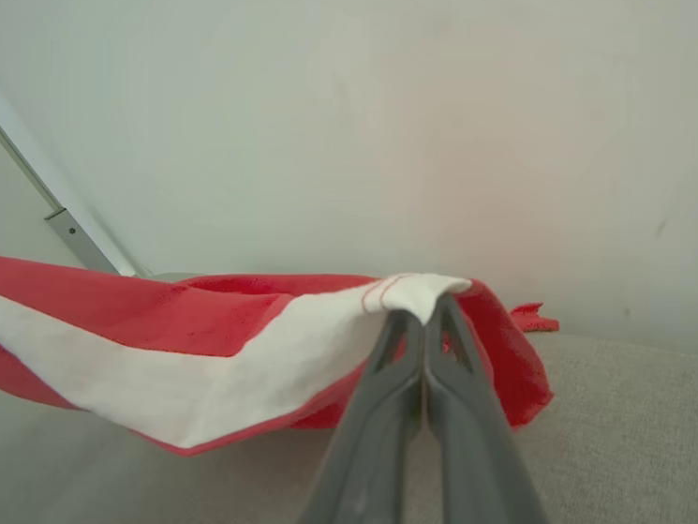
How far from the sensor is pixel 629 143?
269 millimetres

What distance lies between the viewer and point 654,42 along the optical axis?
0.232 metres

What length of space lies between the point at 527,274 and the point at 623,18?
20.8cm

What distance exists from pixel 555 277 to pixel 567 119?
0.135 meters

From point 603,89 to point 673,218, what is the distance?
0.098 meters

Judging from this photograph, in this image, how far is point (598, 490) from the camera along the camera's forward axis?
6.75 inches

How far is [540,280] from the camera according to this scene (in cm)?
37.6

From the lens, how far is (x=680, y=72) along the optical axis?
0.751 ft

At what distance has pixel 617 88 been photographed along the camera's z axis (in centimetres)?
25.9

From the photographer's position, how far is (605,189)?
296 mm

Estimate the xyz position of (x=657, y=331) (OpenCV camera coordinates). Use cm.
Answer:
(24.6, 5.5, 32.0)

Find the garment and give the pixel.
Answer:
(169, 359)

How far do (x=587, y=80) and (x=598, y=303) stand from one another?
0.178 m

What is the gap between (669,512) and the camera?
15.0 cm

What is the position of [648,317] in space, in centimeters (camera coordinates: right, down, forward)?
(23.7, 4.3, 31.9)
